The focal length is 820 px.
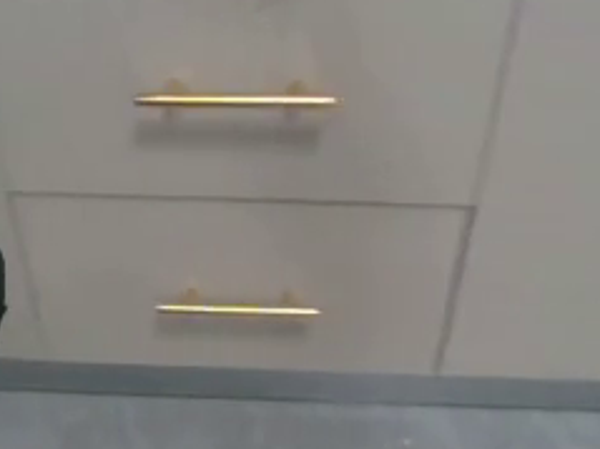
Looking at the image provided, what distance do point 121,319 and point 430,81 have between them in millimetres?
398

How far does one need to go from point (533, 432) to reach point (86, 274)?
20.24 inches

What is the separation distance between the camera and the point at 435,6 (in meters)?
0.632

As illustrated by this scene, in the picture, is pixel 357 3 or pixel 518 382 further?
pixel 518 382

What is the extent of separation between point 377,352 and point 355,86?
32.3cm

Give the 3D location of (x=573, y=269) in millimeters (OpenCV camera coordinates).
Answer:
(261, 45, 799)

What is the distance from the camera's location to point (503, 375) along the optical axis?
2.979ft

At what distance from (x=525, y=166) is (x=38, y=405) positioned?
0.581 meters

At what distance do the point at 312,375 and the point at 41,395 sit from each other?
31.2 cm

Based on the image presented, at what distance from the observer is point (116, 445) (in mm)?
867

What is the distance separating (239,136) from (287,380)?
344 millimetres

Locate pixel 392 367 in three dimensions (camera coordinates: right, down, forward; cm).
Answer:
(10.1, 15.8, 89.9)

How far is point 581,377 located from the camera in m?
0.915

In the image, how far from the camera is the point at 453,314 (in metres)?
0.840

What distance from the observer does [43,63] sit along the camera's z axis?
0.659 meters

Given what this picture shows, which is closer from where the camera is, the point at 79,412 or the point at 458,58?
the point at 458,58

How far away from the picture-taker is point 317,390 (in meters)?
0.936

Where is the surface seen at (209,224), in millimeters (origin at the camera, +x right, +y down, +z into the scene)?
(-85, 1, 763)

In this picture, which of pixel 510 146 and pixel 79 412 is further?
pixel 79 412

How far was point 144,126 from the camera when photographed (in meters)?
0.696

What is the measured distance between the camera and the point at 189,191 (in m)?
0.738
